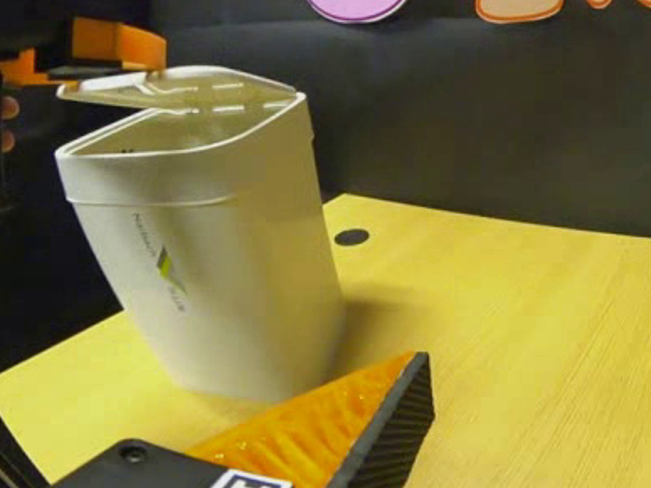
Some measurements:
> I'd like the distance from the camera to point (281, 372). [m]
0.496 m.
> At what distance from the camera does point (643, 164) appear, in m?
0.606 m.
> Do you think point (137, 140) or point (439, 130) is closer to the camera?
Point (137, 140).
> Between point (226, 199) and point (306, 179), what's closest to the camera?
Point (226, 199).
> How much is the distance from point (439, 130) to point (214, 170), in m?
0.482 m.
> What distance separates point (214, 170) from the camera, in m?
0.398 m.
